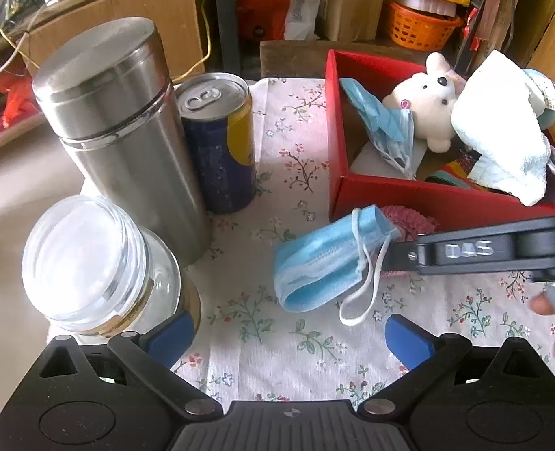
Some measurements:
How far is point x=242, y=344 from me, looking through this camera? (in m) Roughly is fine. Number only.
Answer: 0.22
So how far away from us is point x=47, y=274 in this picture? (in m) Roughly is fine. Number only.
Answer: 0.11
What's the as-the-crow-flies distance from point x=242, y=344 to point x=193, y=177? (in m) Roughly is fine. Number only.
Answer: 0.13
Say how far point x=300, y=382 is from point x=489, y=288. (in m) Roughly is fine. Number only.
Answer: 0.20
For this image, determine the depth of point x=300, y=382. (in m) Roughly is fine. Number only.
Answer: 0.21
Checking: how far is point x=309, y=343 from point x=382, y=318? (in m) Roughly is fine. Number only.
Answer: 0.06
